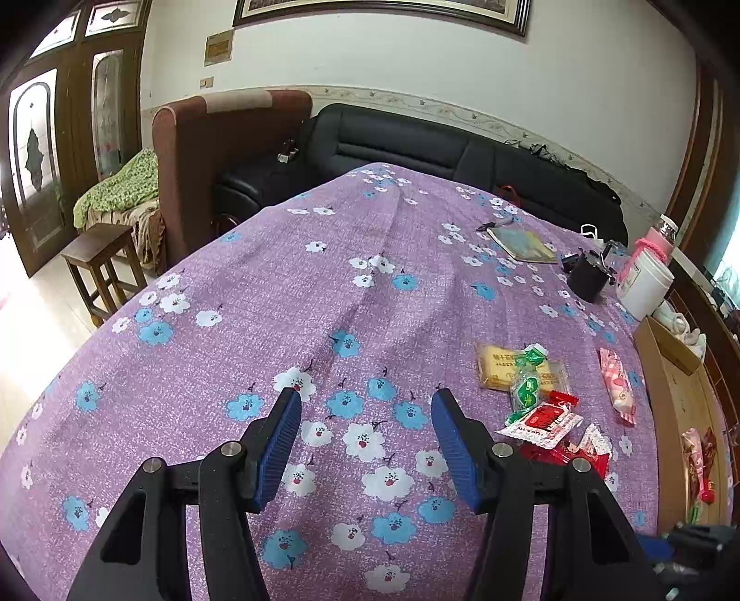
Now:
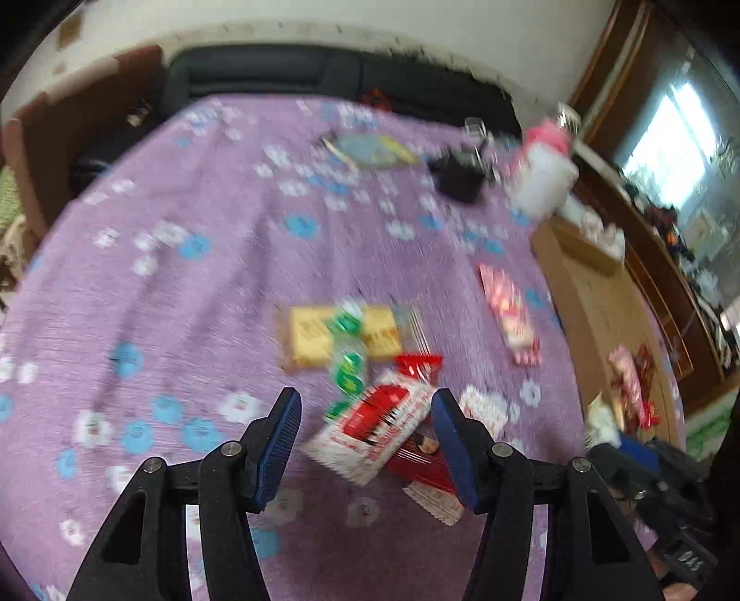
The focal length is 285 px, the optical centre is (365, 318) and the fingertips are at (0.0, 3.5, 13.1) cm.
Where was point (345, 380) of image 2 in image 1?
[526, 395]
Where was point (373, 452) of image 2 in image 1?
[549, 436]
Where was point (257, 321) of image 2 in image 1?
[458, 348]
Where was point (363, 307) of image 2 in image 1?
[542, 349]
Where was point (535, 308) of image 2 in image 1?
[634, 386]
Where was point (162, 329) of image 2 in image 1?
[379, 331]
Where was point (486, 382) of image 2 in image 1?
[600, 426]
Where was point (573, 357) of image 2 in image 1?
[656, 429]
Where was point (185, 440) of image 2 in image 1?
[393, 415]
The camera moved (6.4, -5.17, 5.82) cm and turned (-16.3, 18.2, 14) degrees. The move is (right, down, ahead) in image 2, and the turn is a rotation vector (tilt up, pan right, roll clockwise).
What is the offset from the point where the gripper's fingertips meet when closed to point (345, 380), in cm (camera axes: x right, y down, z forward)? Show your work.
In image 1: (526, 395)
Lens distortion: significant, but it mostly cancels in the depth
Without the rotation = (526, 395) rotated by (16.3, -18.2, -14) degrees = (423, 283)
Shift in y = 283 − 380 = -97 px
Pixels from centre = 283 − 318 = -35 px
Depth = (focal length × move down − pixels from centre × move ahead) ÷ shift = (285 × (-5.17) − (-35) × 5.82) ÷ (-97) = (-1473.45 − (-203.7)) ÷ (-97) = -1269.75 ÷ (-97) = 13.1 cm
Right of the camera = (x − centre x) × depth ÷ focal length = (345 − 365) × 13.1 ÷ 285 = -0.9 cm
Down from the camera = (y − centre y) × depth ÷ focal length = (380 − 318) × 13.1 ÷ 285 = 2.8 cm
From the fingertips = (right, down, depth) − fingertips = (-0.9, 2.8, 13.1) − (0.0, 3.5, 13.1) = (-0.9, -0.7, 0.0) cm
Would the fingertips close on that exact spot? yes
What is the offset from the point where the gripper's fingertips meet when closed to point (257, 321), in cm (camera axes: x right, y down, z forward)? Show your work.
In image 1: (458, 348)
Lens distortion: too large to triangulate
Depth by eye ≈ 16.3 cm
Right of the camera ≈ -6.5 cm
Down from the camera ≈ 0.2 cm
From the fingertips = (right, down, depth) − fingertips = (-6.5, 0.2, 16.3) − (0.0, 3.5, 13.1) = (-6.5, -3.3, 3.2) cm
Would the fingertips close on that exact spot? no
